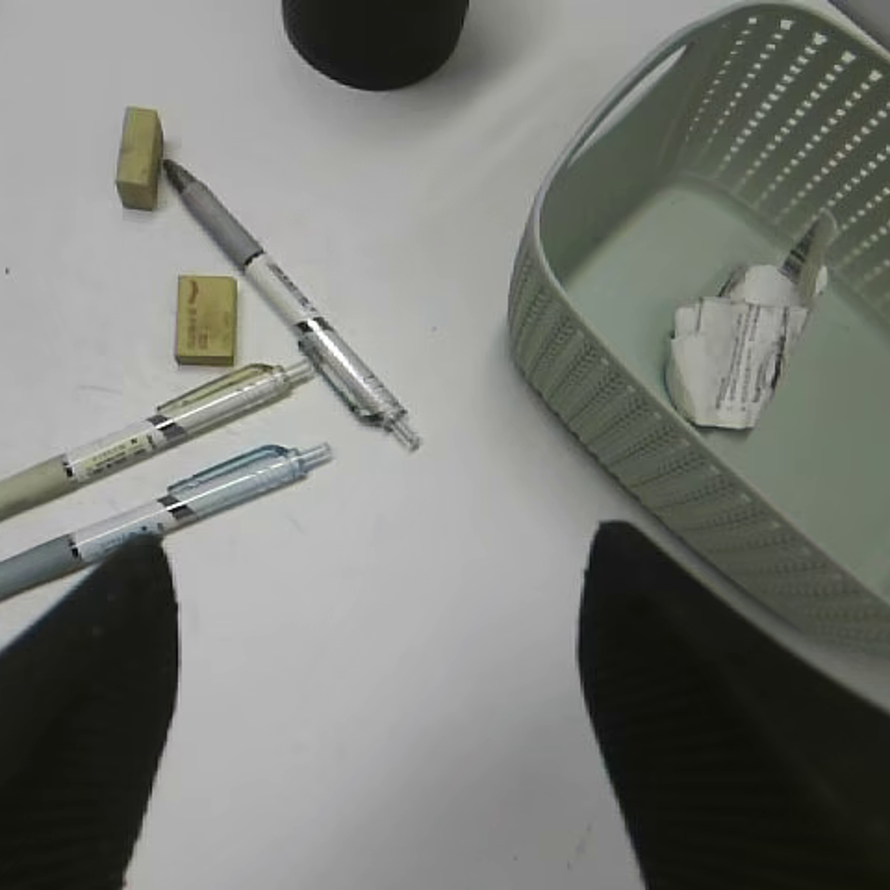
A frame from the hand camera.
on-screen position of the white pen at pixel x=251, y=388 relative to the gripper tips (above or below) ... above
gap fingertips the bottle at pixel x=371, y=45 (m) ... 0.29
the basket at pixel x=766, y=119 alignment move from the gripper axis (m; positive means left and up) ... (-0.15, 0.03)
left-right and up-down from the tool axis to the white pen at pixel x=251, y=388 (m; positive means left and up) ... (0.04, -0.06)
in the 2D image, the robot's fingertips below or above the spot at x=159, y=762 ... above
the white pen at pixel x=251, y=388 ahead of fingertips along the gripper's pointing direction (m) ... 0.21
